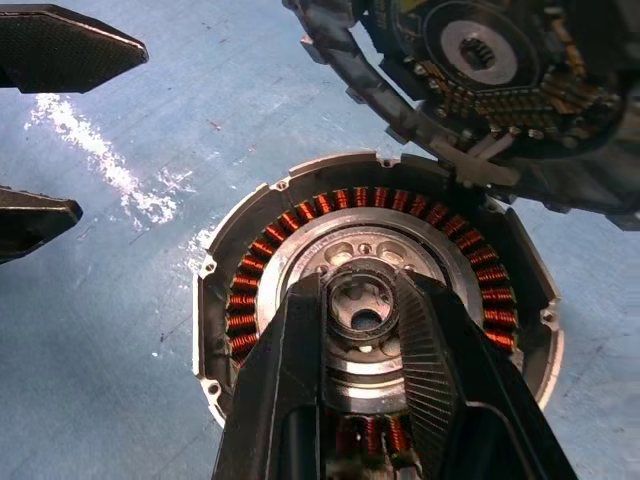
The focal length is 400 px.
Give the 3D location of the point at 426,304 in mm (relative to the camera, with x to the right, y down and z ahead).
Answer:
(23, 13, 81)

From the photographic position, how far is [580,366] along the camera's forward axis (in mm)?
118

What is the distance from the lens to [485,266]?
11.0 centimetres

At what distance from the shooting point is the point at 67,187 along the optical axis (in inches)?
7.42

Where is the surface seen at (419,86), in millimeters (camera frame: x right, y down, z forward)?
(26, -38, 97)

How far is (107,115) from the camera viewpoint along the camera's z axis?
0.694ft

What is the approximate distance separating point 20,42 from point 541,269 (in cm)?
17.0

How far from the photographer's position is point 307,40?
100 millimetres

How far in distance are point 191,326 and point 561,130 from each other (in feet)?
0.413

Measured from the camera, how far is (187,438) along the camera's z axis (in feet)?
0.406

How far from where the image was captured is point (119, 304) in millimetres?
152

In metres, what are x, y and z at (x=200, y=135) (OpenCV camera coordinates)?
(-0.056, -0.051, 0.193)

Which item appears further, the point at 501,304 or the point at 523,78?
the point at 501,304

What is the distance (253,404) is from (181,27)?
0.252 m

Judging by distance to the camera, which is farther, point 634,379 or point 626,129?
point 634,379

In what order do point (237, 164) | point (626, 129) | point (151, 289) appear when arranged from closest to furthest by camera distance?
point (626, 129)
point (151, 289)
point (237, 164)

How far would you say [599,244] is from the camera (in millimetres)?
135

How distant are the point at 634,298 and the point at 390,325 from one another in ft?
0.290

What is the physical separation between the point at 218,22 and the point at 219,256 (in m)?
0.187

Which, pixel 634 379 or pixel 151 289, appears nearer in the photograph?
pixel 634 379

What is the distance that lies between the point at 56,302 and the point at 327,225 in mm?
117

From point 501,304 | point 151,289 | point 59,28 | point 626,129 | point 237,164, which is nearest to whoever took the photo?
point 626,129

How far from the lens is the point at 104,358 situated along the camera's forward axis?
141 millimetres
